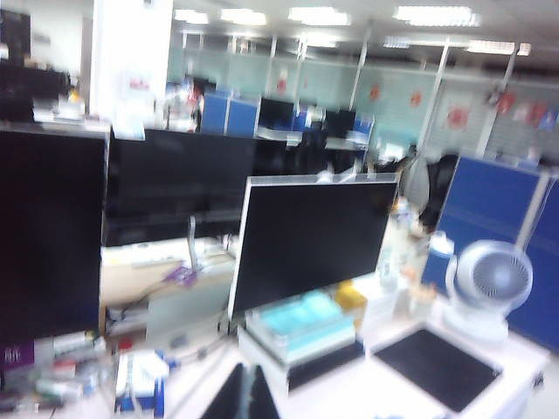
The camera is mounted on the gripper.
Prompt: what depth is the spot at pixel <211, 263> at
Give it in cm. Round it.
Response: 118 centimeters

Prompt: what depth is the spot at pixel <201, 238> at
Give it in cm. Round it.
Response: 111 centimeters

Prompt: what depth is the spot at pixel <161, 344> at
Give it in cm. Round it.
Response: 99 centimeters

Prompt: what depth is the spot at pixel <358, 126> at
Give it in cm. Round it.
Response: 406 centimeters

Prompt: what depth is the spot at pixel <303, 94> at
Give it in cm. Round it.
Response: 635 centimeters

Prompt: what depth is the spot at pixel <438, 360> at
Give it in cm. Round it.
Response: 115 centimeters

